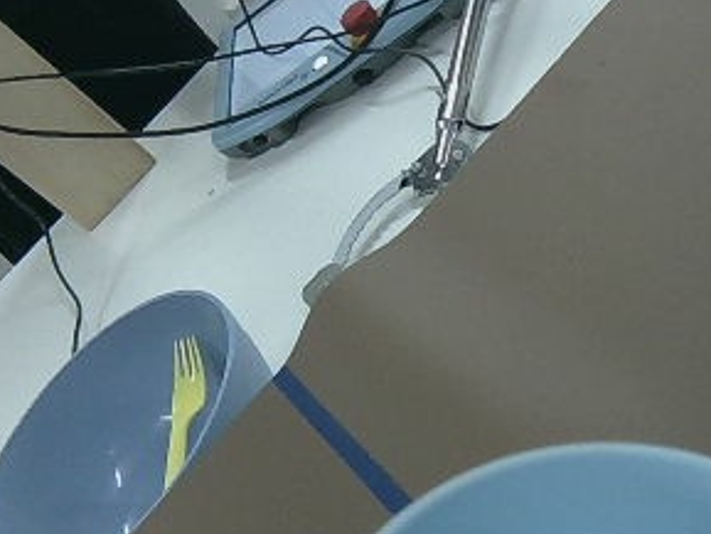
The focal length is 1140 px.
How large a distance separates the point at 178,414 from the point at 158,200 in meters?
0.38

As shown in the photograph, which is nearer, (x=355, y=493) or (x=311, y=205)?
(x=355, y=493)

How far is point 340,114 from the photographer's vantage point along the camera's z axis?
91.9cm

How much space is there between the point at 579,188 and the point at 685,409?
14.2cm

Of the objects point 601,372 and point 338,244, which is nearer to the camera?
point 601,372

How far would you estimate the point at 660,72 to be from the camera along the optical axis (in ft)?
1.66

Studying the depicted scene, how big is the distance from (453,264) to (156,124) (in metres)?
0.70

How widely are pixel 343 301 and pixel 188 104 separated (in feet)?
2.05

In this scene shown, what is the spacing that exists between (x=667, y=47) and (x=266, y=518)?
27.5 cm

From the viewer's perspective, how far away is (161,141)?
1130 millimetres

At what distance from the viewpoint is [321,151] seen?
2.960 feet

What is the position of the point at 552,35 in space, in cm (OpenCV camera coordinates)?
(13.6, -16.0, 78.9)

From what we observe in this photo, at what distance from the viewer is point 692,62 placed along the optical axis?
1.624 ft

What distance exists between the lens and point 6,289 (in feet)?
3.76

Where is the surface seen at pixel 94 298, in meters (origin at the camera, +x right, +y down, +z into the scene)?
(-0.215, 0.028, 1.003)

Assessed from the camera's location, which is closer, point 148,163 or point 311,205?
point 311,205

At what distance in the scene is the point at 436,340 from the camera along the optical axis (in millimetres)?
491

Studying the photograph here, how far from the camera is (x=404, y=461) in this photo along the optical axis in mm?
456

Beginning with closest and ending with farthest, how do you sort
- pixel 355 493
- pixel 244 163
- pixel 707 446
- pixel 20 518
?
pixel 707 446 < pixel 355 493 < pixel 20 518 < pixel 244 163

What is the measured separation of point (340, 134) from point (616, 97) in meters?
0.40

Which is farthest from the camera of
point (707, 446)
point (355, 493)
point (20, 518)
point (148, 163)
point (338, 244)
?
point (148, 163)

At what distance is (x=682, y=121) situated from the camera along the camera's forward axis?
1.559 ft

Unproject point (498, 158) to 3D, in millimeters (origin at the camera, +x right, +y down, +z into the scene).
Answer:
(68, -52, 549)
